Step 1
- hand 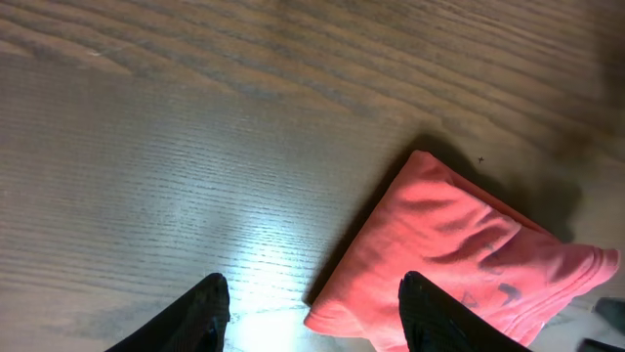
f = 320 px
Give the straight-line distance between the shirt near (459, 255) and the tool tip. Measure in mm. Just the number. 183
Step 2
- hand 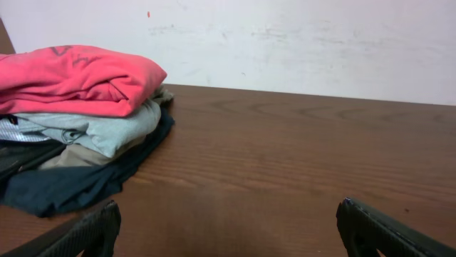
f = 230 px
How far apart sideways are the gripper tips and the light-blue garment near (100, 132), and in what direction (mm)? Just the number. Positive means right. -146
